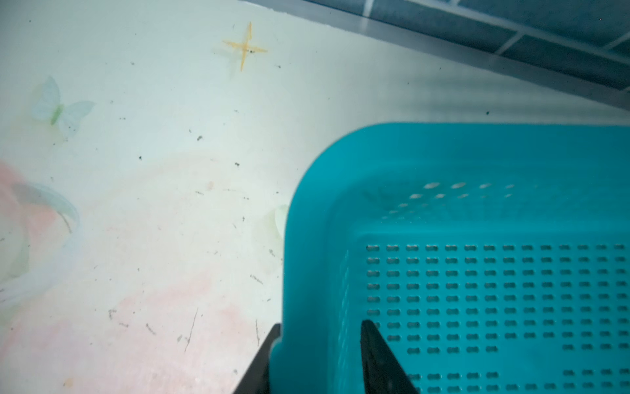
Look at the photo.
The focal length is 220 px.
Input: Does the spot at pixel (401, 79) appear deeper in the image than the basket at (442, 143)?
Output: yes
